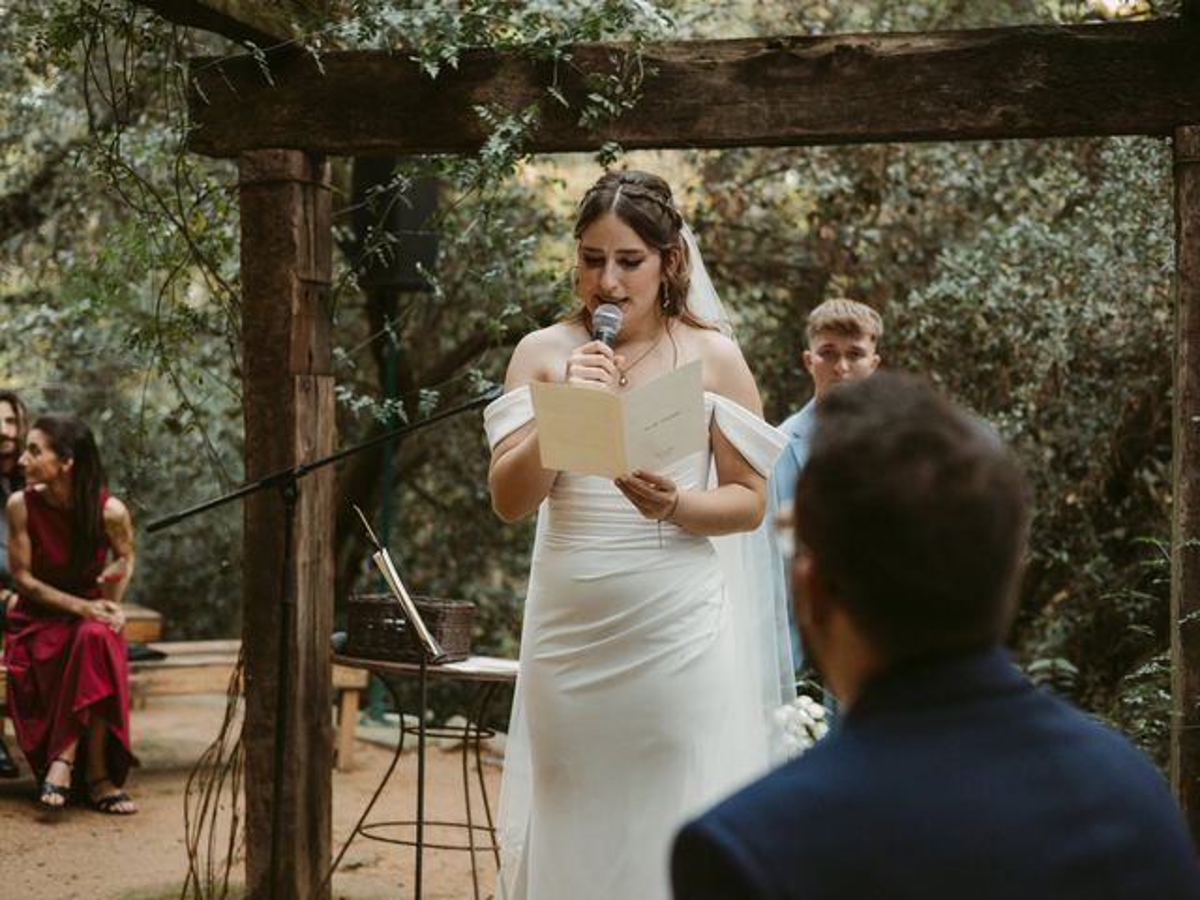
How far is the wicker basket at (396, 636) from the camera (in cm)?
477.0
